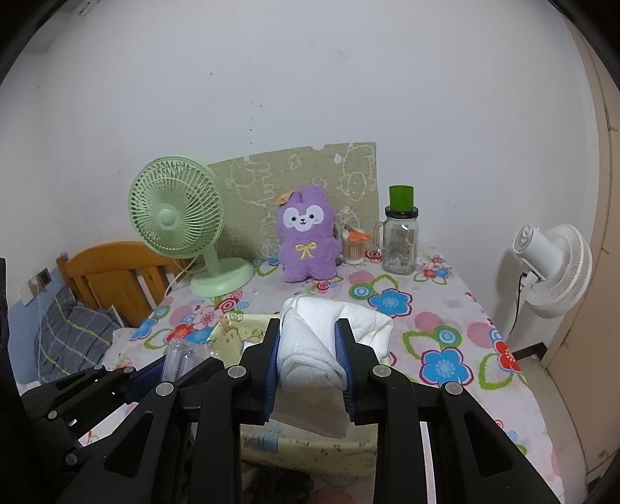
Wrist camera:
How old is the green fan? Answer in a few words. Can't tell from the photo.
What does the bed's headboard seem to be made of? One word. Wood
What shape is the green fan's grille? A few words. Round, like a disc.
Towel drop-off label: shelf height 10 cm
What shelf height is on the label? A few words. 10 cm
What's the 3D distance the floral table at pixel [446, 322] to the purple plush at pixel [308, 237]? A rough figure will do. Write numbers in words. Thirteen inches
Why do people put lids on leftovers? Lids help keep leftovers fresh and stop them from drying out or spilling.
